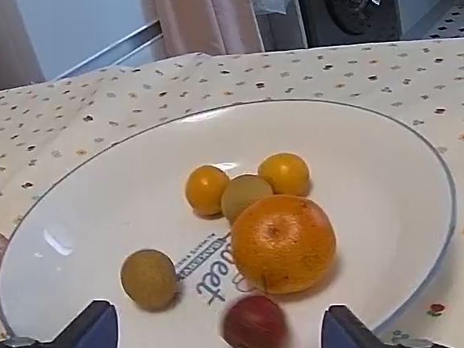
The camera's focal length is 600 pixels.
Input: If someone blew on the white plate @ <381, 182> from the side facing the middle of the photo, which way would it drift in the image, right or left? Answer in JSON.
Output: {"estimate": "right"}
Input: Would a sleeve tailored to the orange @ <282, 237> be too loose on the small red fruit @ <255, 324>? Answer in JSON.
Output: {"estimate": "yes"}
